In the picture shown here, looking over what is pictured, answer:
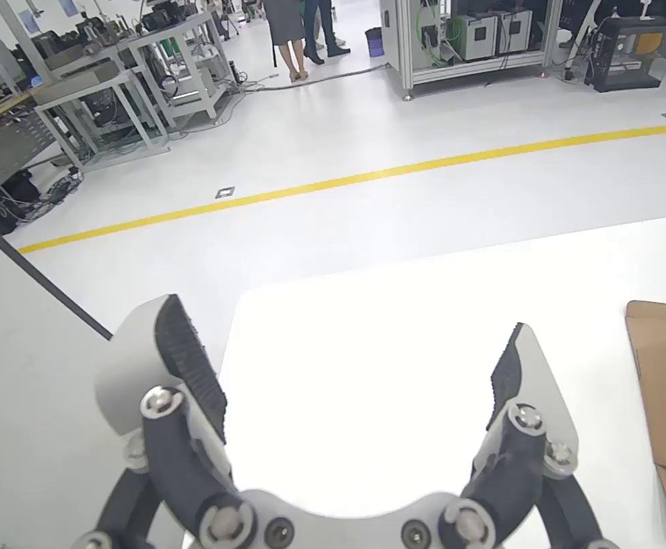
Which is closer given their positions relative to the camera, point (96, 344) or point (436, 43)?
point (96, 344)

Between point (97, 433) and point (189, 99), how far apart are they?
3.725 metres

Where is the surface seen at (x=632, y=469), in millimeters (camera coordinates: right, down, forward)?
(249, 159, 225)

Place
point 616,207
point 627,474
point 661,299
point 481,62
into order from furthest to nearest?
1. point 481,62
2. point 616,207
3. point 661,299
4. point 627,474

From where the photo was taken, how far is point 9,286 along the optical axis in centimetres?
37.8

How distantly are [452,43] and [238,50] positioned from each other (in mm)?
4866

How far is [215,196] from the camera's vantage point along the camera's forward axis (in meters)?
2.289

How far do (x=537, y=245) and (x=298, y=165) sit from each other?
6.852 feet

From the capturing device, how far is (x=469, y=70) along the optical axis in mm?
2582

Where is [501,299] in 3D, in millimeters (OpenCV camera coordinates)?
(206, 30, 381)

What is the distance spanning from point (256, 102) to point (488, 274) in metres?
3.813

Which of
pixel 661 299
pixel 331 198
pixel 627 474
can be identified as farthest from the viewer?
pixel 331 198

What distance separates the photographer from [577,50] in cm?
230.2

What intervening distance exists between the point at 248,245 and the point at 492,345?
1604mm

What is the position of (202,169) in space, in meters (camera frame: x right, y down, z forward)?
(-1.033, -0.825, 2.663)

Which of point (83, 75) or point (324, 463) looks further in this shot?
point (83, 75)

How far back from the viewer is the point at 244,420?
325 millimetres

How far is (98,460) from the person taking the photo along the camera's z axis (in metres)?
0.440

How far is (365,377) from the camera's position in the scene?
13.40 inches

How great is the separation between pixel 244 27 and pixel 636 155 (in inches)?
335.93

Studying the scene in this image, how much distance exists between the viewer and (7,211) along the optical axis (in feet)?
8.972

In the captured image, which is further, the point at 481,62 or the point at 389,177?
the point at 481,62

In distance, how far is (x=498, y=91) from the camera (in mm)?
2520
